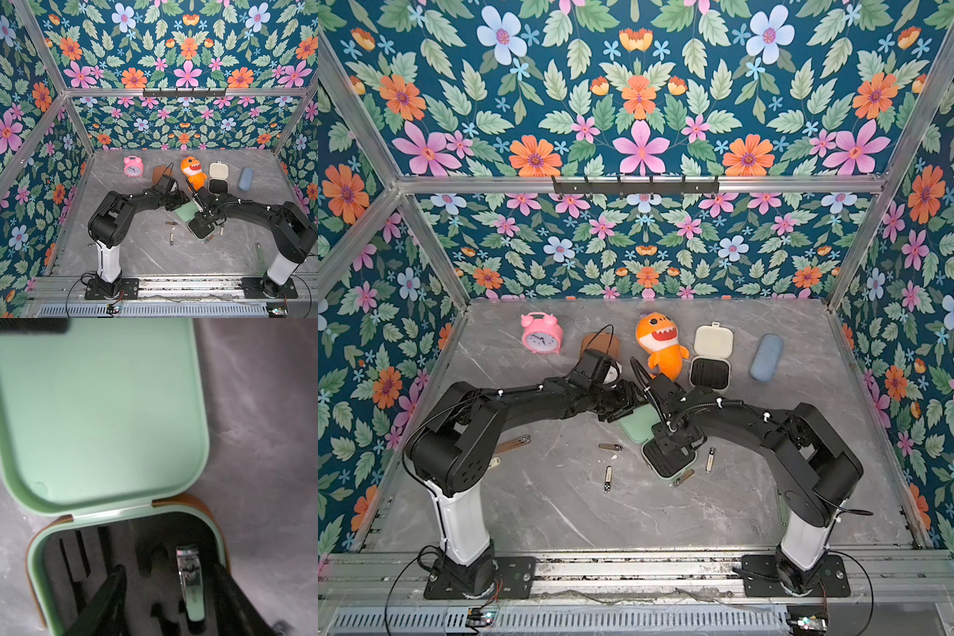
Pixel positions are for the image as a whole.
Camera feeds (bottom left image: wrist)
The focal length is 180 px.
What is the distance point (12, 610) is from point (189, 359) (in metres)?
0.192

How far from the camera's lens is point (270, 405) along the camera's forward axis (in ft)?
0.324

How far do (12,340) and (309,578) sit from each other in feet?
0.712

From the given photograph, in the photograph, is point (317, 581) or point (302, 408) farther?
point (317, 581)

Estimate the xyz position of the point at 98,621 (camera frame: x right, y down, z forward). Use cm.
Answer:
(-2.5, 5.5, 7.3)

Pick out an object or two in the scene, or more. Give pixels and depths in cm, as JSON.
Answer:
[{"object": "mint-green handle", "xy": [191, 588], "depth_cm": 10.5}]

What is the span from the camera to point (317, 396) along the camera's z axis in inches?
3.84

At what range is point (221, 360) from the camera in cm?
9.5

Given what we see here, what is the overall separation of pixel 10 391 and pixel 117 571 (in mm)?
107

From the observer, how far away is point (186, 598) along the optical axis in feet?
0.351

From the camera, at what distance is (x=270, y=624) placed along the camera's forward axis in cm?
12.6

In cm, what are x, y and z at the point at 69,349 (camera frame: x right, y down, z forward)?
(-4.5, -5.9, 8.8)

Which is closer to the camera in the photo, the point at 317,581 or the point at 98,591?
the point at 98,591

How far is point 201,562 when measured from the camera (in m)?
0.103

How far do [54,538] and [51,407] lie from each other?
0.066 m

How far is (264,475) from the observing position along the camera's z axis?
0.350ft

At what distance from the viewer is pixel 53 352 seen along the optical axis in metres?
0.088
